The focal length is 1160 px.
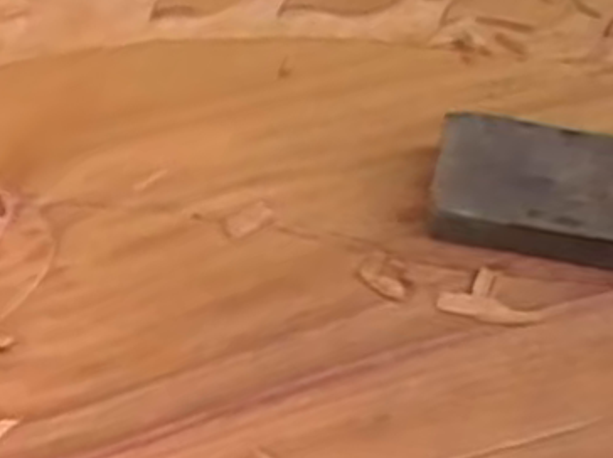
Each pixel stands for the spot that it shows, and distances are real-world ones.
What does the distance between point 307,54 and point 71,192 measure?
145 mm

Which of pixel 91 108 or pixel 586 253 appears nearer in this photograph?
pixel 586 253

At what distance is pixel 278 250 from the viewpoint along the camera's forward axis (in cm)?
58.6

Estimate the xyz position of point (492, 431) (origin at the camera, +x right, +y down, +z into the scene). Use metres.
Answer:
(0.088, 0.096, 0.541)

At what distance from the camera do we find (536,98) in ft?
2.003

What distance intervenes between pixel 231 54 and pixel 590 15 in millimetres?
198

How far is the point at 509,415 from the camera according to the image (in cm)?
54.3

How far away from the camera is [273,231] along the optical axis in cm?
59.0

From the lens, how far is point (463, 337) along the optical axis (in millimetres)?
558

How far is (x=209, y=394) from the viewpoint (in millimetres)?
558

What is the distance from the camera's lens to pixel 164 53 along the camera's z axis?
644 mm

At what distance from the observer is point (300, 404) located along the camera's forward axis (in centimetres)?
55.4

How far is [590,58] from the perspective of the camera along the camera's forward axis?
0.616 metres

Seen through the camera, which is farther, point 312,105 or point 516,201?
point 312,105

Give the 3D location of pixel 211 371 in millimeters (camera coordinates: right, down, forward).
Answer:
(-46, 69, 562)

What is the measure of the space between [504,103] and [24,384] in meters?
0.283

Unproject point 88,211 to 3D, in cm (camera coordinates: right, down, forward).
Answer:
(-11.2, -0.9, 60.2)

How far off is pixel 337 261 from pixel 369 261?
0.77 inches

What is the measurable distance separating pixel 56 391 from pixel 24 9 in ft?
0.740

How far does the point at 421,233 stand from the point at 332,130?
0.075 meters
